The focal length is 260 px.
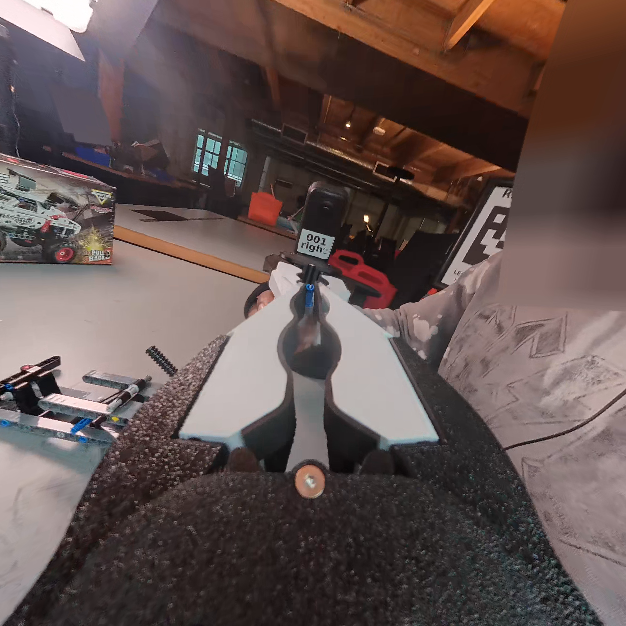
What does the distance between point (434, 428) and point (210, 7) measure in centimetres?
506.7

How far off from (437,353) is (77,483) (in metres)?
0.415

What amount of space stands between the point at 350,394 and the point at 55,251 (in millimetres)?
571

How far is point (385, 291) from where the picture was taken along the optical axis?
1108mm

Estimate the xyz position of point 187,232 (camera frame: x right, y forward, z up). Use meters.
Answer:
(-0.409, 0.860, 0.263)

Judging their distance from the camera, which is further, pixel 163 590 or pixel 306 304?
pixel 306 304

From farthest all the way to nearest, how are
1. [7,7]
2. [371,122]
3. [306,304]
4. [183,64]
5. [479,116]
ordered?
[371,122]
[183,64]
[479,116]
[7,7]
[306,304]

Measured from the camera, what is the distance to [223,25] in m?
3.287

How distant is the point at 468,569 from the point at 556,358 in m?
0.230

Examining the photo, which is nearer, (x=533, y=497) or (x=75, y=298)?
(x=533, y=497)

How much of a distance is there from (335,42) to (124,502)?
15.228ft

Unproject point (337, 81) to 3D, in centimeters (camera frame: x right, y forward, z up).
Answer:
(32.8, 345.5, 303.9)

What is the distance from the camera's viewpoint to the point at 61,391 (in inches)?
8.63

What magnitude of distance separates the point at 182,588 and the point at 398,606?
0.105 ft

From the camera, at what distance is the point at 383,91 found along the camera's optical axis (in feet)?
11.299

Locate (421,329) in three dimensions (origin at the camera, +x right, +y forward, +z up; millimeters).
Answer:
(171, 413, -26)

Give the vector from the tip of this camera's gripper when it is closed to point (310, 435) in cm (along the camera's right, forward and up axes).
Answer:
(-0.2, 12.7, -14.5)

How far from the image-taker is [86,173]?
2488 millimetres

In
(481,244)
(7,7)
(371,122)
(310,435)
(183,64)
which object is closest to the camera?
(310,435)

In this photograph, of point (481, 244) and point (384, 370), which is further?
point (481, 244)

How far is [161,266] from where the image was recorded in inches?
23.35

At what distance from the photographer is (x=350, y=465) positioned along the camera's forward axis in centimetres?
25.4

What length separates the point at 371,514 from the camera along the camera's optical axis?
4.7 cm

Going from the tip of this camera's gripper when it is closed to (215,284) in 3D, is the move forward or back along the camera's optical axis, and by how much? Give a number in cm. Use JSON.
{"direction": "forward", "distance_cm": 44.9}

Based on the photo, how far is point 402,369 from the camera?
83 millimetres

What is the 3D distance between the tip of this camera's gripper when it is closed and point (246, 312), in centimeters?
16.2

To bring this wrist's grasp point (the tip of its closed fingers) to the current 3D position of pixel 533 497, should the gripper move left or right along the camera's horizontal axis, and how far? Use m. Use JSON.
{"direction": "right", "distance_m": 0.142}
